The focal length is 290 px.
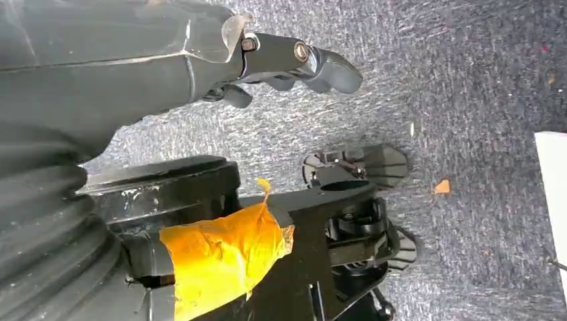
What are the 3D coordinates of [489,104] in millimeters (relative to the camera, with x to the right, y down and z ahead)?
(341, -98, 483)

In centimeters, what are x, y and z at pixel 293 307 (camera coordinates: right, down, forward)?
(0.3, 9.3, 18.3)

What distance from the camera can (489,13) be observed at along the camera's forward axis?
1.523ft

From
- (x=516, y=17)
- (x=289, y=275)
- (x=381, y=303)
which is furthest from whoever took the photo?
(x=516, y=17)

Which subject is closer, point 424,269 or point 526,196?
point 526,196

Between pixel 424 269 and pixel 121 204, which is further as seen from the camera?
pixel 424 269

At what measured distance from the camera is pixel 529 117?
18.13 inches

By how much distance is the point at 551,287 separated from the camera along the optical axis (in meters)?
0.482

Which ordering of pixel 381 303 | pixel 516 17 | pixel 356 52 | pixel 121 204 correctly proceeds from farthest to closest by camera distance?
pixel 356 52 > pixel 516 17 > pixel 381 303 > pixel 121 204

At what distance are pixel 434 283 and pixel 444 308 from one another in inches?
2.16

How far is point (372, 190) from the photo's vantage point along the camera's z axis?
0.237 meters

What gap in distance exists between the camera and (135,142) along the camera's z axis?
0.919 m

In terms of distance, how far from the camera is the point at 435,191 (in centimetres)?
54.1

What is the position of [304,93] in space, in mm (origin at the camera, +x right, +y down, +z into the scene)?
(35, -151, 631)

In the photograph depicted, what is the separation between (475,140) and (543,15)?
0.685 feet

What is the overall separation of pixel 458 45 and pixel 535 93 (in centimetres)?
14.1

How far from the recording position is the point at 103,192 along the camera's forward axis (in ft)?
0.454

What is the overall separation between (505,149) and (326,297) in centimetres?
45.8

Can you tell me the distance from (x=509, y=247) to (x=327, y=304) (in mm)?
475

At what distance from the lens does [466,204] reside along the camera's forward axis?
52.1 cm

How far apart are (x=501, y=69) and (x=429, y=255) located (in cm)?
35.9

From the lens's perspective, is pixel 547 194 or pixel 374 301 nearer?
pixel 374 301

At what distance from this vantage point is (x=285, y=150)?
26.59 inches
